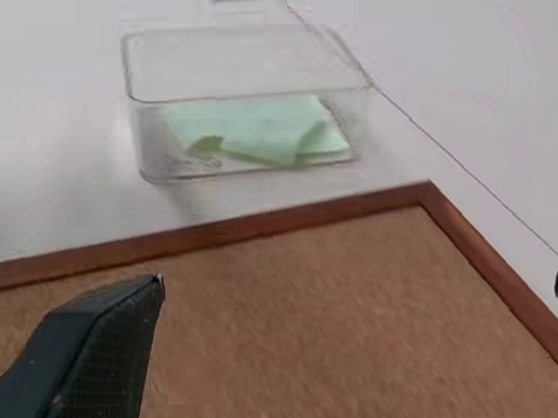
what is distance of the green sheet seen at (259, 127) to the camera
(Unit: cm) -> 39.3 cm
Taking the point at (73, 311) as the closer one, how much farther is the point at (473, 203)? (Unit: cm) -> 28.9 cm
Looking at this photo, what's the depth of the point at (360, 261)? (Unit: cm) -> 29.9 cm
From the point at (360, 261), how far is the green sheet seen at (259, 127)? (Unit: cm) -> 13.6 cm
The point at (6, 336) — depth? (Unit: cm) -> 25.8 cm
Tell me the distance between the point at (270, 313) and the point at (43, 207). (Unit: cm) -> 16.2 cm
